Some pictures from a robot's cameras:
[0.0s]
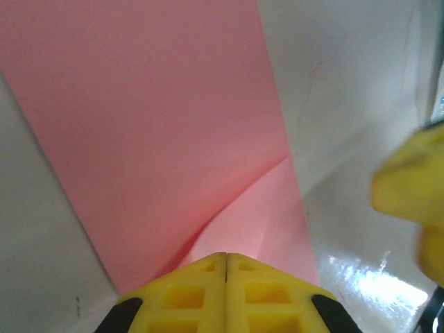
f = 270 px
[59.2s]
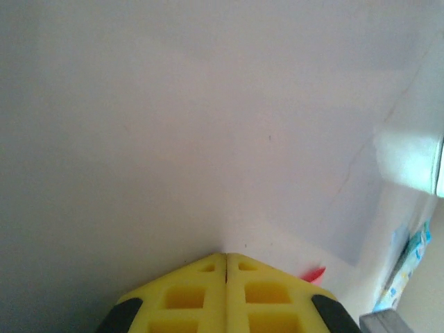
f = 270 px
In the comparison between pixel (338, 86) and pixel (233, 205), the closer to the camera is pixel (233, 205).
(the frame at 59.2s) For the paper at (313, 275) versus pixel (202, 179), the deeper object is the paper at (313, 275).
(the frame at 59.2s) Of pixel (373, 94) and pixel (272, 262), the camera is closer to pixel (272, 262).
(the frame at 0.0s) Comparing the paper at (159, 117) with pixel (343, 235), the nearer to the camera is the paper at (159, 117).
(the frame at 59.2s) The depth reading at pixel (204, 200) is 8.0 centimeters.
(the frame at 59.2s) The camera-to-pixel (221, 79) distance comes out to 7.1 centimeters.
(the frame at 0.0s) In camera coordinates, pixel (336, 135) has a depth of 16.4 centimeters.
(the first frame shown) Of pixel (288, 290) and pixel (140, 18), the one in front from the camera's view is pixel (288, 290).
